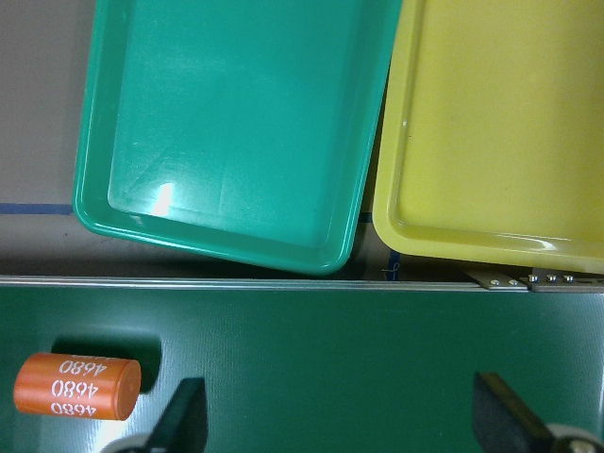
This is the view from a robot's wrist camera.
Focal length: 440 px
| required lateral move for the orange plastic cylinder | left |
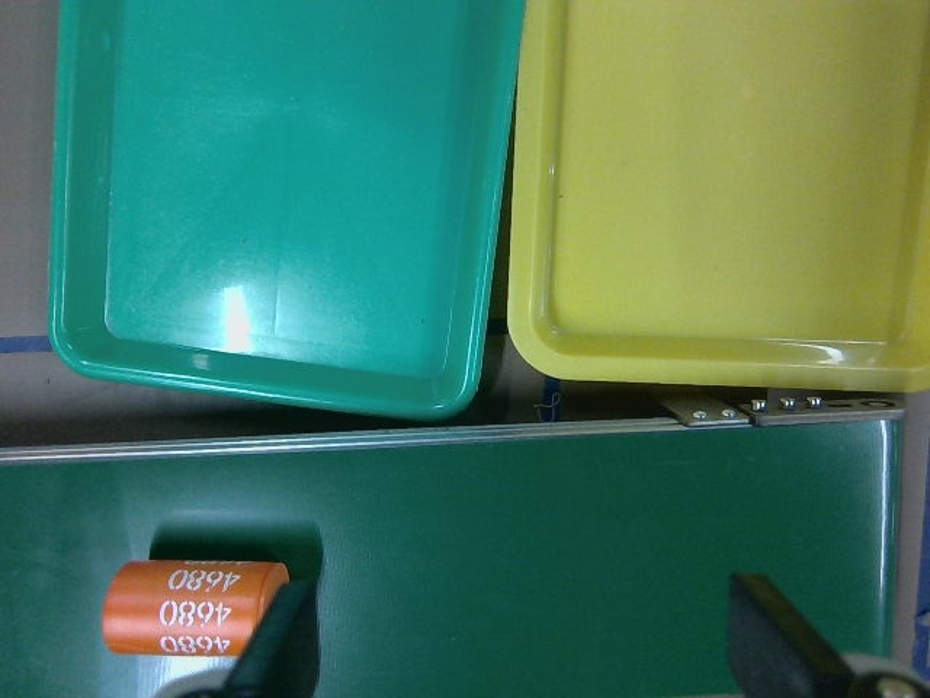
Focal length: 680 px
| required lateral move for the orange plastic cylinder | left |
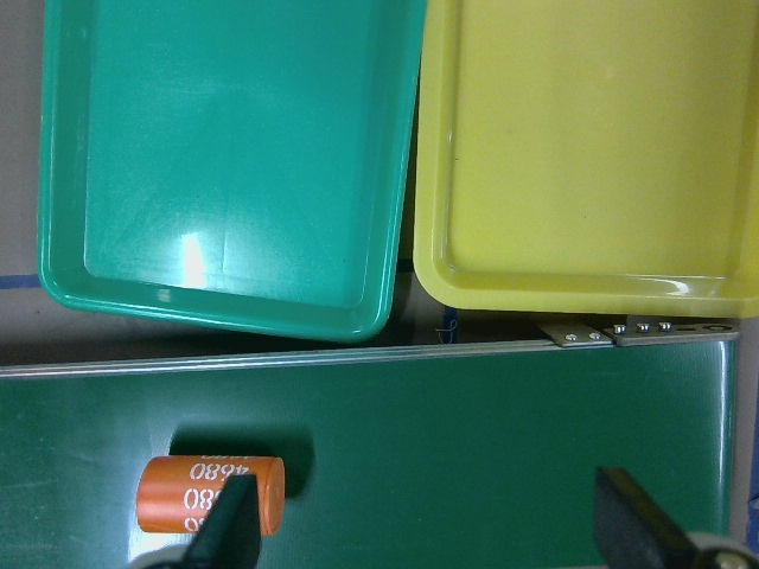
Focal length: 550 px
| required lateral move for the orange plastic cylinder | left |
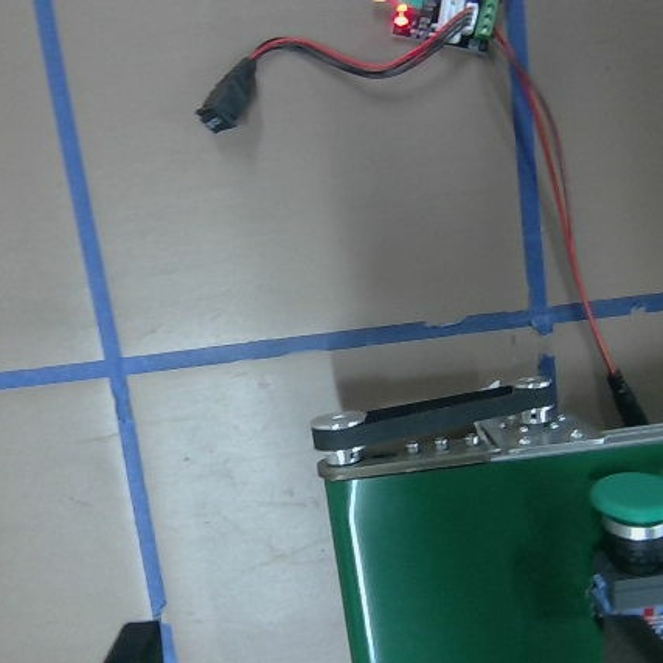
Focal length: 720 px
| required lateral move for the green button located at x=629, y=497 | right |
